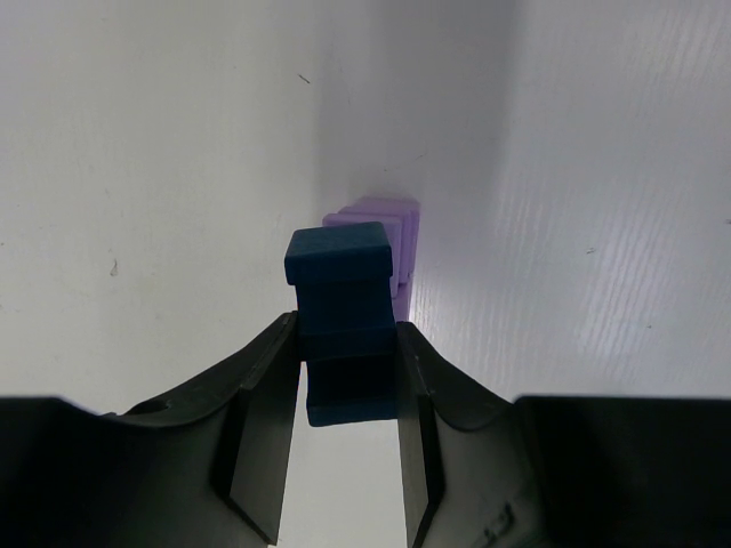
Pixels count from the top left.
How far is it from the fingertips to the dark blue notched block seen at [354, 251]?
Around 34 mm.
